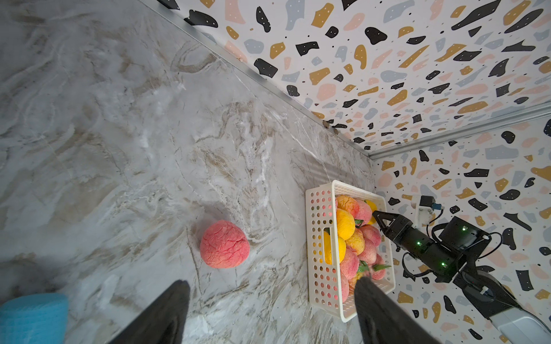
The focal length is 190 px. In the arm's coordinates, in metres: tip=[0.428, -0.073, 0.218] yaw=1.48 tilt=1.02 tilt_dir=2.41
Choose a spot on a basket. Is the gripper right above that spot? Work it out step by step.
Basket: pixel (324, 274)
Spot straight below the gripper: (156, 260)
Offset right in the picture ~ 0.293 m
Offset up in the picture ~ -0.041 m
Picture right, in the arm's axes = (cos(yaw), sin(yaw)) = (cos(1.48), sin(1.48)) = (0.091, 0.996)
Picture up, in the arm's axes = (-sin(yaw), cos(yaw)) = (-0.996, 0.091)
Move = offset right * picture right + offset up * picture up = 0.293 * (0.091, 0.996) + (-0.041) * (-0.996, 0.091) = (0.067, 0.288) m
Target = tip + move = (0.428, -0.073) + (0.067, 0.288) = (0.495, 0.215) m
Length of the move = sqrt(0.067**2 + 0.288**2) = 0.296 m
Lined up (within 0.02 m)? 0.296 >= 0.02, so no
